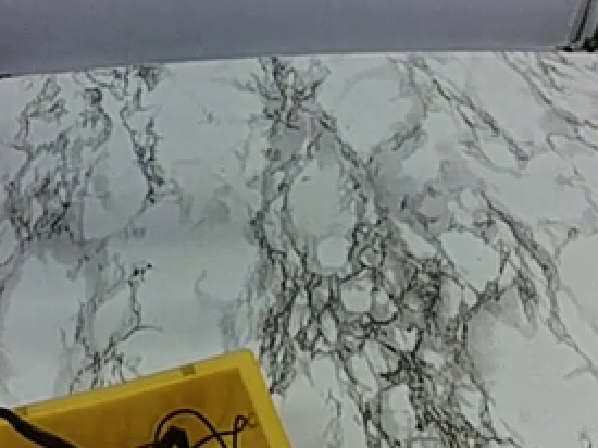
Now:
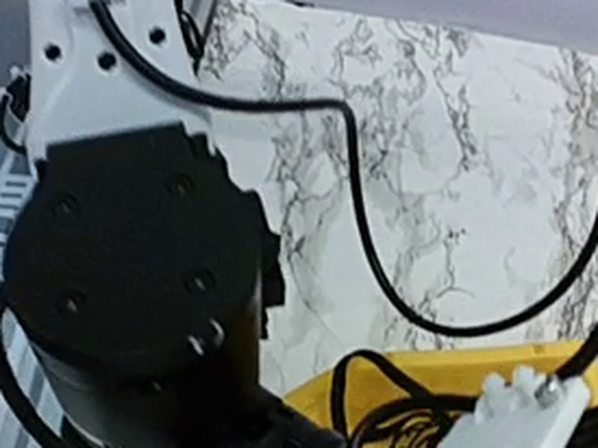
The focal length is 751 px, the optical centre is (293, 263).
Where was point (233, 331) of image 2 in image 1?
moved
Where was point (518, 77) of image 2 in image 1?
[211, 96]
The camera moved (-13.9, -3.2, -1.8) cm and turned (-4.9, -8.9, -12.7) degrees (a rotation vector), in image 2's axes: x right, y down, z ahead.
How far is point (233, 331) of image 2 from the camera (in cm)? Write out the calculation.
Same point in image 1: it moved, so can't triangulate
Estimated depth ~ 15.7 cm
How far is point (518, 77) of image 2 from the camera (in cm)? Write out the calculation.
Same point in image 1: (211, 96)
Lens distortion: too large to triangulate
Estimated depth ~ 65.3 cm
